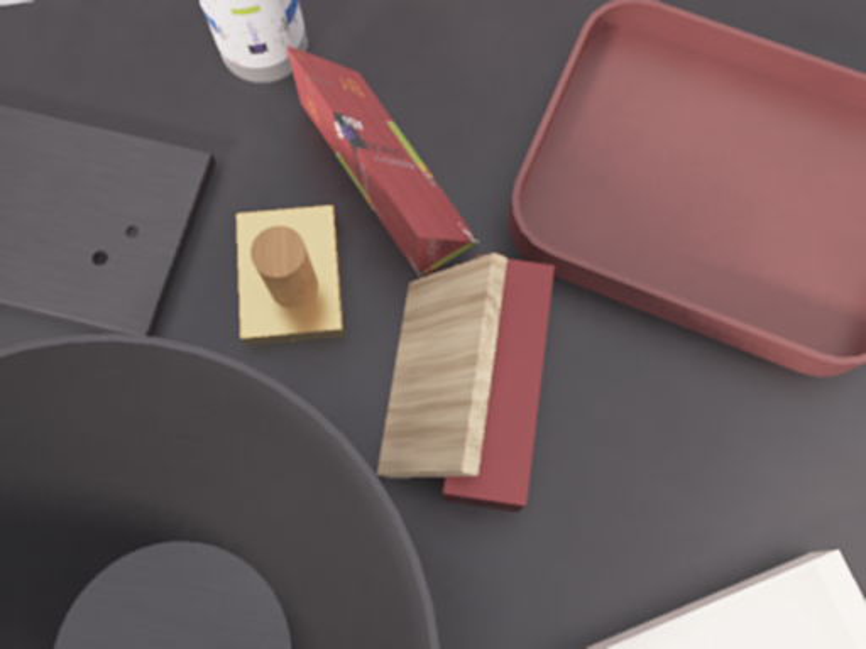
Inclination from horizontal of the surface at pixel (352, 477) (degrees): 74 deg
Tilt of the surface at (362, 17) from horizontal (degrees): 0 deg
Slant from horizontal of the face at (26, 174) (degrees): 0 deg
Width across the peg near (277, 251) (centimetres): 2.6 cm
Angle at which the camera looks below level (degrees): 73 deg
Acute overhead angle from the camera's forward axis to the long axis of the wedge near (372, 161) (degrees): 33 deg
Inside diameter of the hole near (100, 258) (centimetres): 0.9 cm
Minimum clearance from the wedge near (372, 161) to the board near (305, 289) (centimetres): 1.9 cm
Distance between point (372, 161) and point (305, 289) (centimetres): 7.2 cm
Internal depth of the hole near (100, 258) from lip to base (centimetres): 0.6 cm
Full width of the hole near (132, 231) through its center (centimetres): 0.7 cm
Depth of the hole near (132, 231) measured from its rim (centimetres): 0.4 cm
